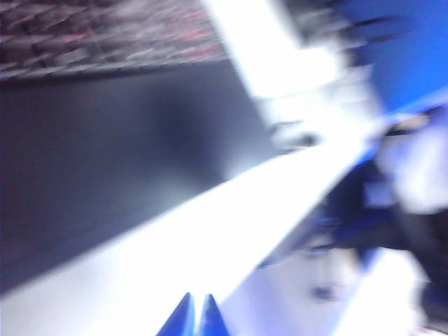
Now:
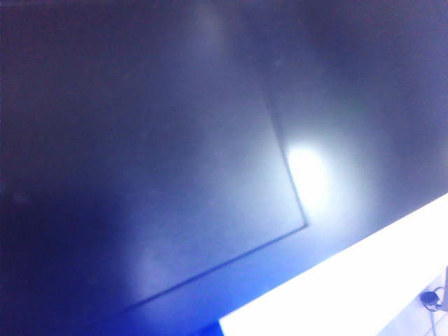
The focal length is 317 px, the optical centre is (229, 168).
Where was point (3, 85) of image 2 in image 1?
out of view
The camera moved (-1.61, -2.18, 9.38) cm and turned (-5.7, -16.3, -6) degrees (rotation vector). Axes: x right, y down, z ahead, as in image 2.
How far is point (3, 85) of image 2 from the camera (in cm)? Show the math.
Same point in image 1: out of view, so can't triangulate
Depth ~ 6.4 cm
